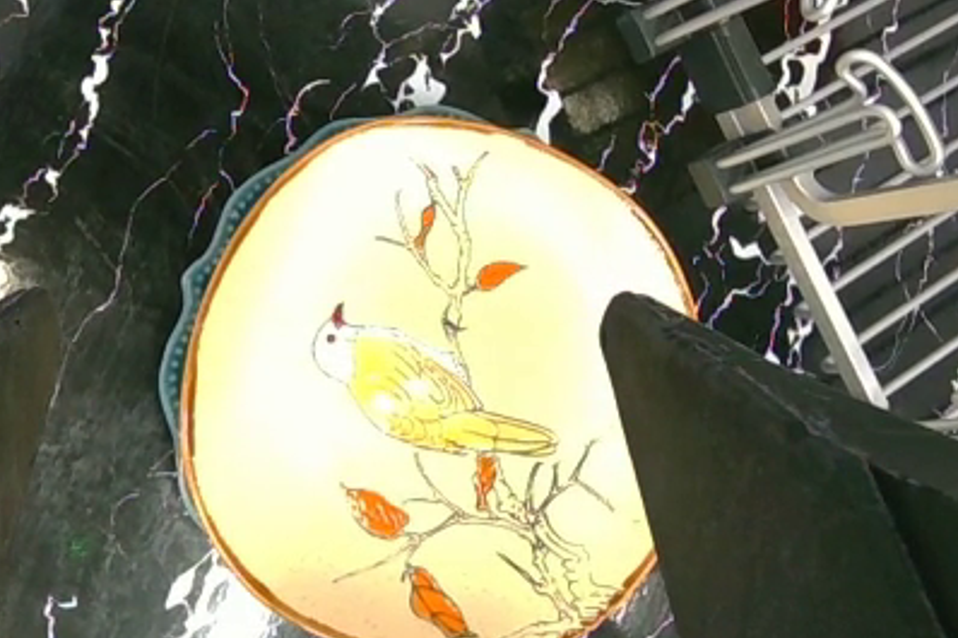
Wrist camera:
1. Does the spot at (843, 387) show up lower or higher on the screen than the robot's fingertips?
In the image, the spot at (843, 387) appears lower than the robot's fingertips.
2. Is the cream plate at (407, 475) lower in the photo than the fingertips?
Yes.
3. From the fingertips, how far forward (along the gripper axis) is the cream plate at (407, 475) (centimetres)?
Depth-wise, along the approach, the cream plate at (407, 475) lies in front of the fingers by 6.5 centimetres.
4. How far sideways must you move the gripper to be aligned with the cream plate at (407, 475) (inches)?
The left-right offset of the cream plate at (407, 475) with respect to the end effector is 0.9 inches right.
